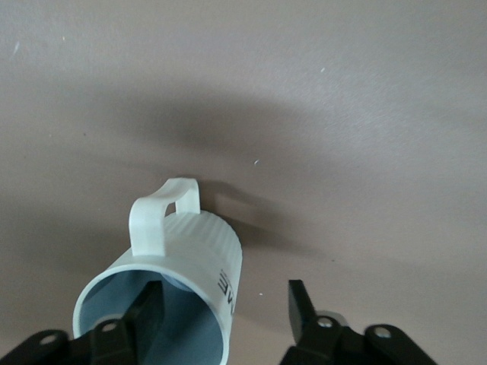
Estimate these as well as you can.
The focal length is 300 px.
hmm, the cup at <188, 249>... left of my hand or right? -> The answer is left.
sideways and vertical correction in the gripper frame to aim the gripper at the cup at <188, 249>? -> Move 2.2 cm left and 2.2 cm up.
